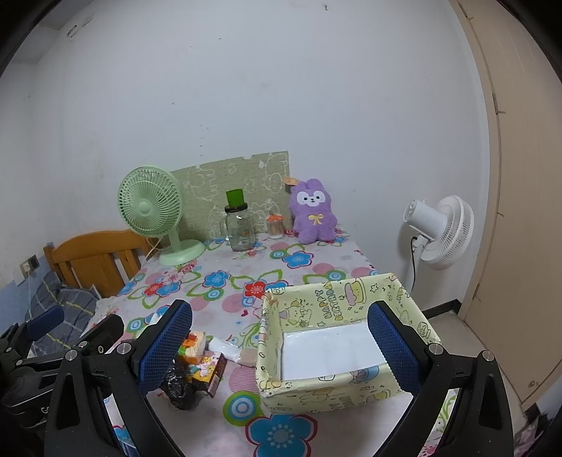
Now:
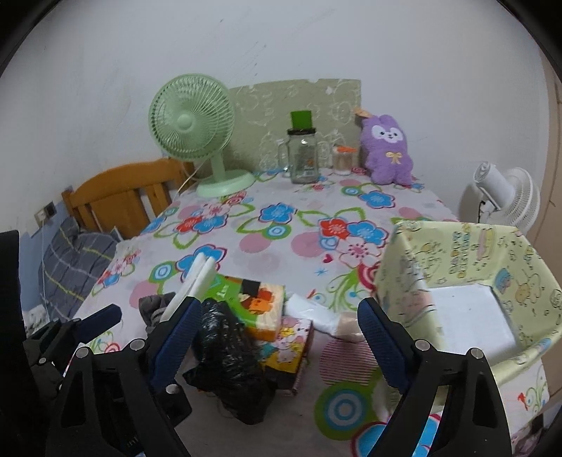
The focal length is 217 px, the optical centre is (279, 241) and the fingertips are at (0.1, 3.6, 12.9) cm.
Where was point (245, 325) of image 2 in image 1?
[179, 353]
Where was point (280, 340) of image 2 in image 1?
[202, 364]
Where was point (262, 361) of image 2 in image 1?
[190, 375]
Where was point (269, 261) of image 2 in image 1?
[206, 316]
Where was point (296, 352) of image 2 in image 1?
[210, 370]
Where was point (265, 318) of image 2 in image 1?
[190, 350]
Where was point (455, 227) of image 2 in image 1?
[315, 287]
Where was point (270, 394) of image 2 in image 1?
[192, 393]
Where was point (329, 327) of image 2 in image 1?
[233, 357]
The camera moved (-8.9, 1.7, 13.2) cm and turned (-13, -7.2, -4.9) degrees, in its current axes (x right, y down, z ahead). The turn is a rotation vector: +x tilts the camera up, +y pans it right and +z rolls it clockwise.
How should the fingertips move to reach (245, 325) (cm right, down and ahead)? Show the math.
Same point in image 1: (179, 353)
Lens distortion: too large to triangulate
Depth by eye ≈ 16.7 cm
Right of the camera ≈ -2.7 cm
Down from the camera ≈ 6.9 cm
From the fingertips = (right, down, depth) - fingertips = (-2.7, 6.9, 16.7) - (0.1, 3.6, 12.9) = (-2.8, 3.3, 3.8) cm
Between the fingers? no
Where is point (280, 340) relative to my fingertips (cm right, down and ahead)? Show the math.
Same point in image 1: (202, 364)
Lens distortion: too large to triangulate
Depth by eye ≈ 18.0 cm
Right of the camera ≈ 0.1 cm
Down from the camera ≈ 8.9 cm
From the fingertips = (right, down, depth) - fingertips = (0.1, 8.9, 18.0) - (0.1, 3.6, 12.9) = (0.0, 5.3, 5.1) cm
Between the fingers? no
